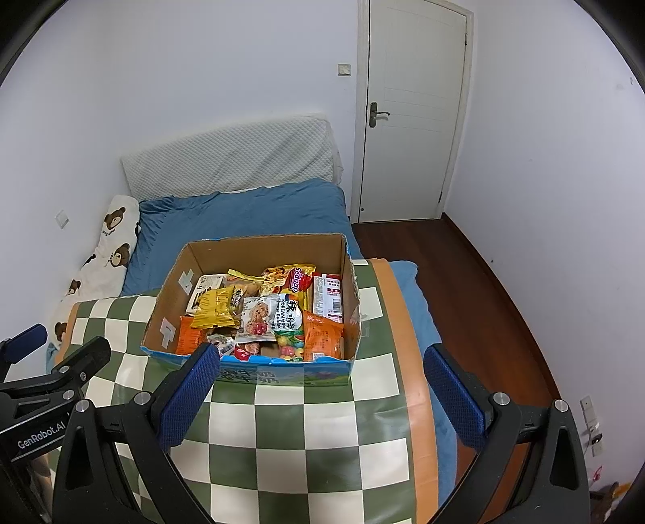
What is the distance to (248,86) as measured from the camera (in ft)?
3.557

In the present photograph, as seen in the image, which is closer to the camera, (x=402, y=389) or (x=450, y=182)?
(x=402, y=389)

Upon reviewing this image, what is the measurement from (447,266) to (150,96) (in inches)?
88.41

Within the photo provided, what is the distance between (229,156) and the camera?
4.261ft

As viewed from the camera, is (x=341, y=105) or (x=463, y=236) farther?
(x=463, y=236)

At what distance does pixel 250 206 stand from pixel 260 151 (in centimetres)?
36.7

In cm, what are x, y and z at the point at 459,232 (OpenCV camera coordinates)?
(110.6, -32.3, 182.5)

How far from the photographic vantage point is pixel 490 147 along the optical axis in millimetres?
1257

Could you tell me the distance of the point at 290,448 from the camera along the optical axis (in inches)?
11.20

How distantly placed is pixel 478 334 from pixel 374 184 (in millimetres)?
1215

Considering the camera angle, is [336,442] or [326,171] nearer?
[336,442]

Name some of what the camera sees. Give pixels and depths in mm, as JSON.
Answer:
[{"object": "closed white door", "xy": [410, 113], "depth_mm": 1359}, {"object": "green-and-cream checkered cloth", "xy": [290, 419], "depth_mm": 316}, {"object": "yellow packet", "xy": [215, 308], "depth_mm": 401}, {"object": "orange packet", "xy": [322, 336], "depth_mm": 371}, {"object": "blue cover", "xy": [241, 213], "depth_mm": 1214}, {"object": "red-and-white packet", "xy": [329, 296], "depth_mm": 461}]

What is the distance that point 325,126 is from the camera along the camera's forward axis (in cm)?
129.1

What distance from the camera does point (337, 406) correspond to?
0.330 meters

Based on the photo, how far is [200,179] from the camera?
1.338 m

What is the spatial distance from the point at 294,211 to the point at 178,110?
98.5 cm

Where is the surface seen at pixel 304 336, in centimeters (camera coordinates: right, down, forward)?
(-2.9, 9.8, 37.4)

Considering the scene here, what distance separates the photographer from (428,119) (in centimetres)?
140.5
